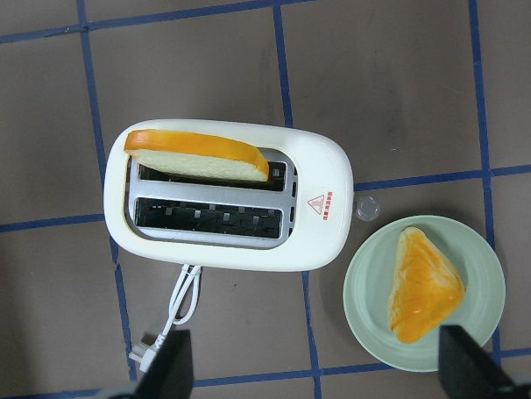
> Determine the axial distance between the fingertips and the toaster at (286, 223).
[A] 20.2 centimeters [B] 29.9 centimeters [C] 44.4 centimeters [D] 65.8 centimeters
[A]
